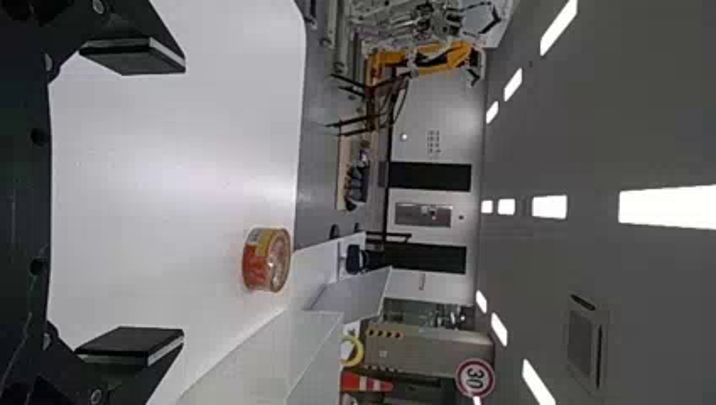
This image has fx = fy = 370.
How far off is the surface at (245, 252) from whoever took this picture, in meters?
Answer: 0.415 m
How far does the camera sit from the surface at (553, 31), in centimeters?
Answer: 536.0 cm
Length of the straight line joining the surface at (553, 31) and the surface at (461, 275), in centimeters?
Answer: 741.1 cm
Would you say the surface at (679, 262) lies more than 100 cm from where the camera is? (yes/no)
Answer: yes
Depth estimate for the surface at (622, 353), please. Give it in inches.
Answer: 117.2 in
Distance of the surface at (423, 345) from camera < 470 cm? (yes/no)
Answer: no
